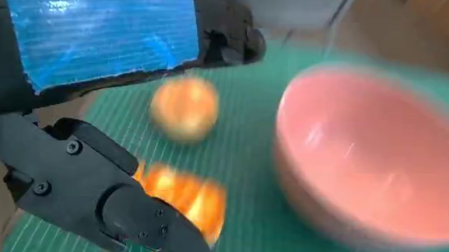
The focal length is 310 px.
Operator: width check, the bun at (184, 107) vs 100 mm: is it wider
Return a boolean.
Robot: False
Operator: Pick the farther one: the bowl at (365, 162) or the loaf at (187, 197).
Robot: bowl
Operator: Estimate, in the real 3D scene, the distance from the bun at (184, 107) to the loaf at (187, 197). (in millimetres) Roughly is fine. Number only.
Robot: 105
